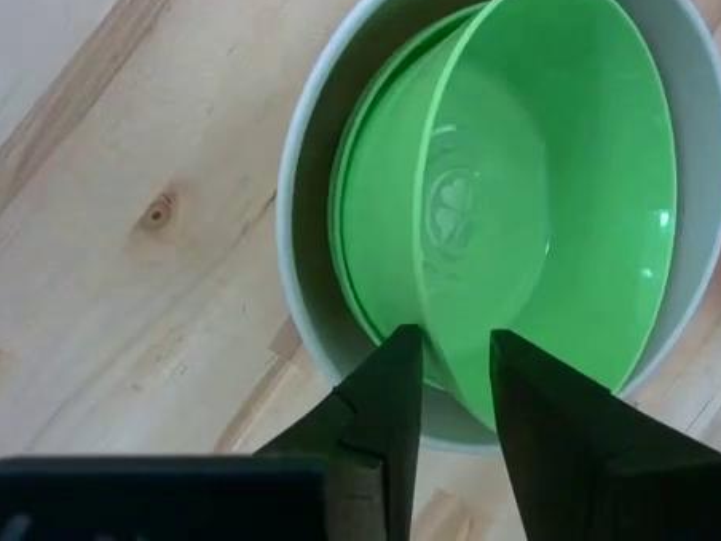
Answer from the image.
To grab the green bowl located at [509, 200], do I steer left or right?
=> That's right.
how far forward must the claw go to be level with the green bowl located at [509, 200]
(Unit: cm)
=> 7.3 centimetres in the pointing direction.
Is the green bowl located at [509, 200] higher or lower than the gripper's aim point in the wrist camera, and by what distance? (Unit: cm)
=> Offset is 1.5 centimetres up.
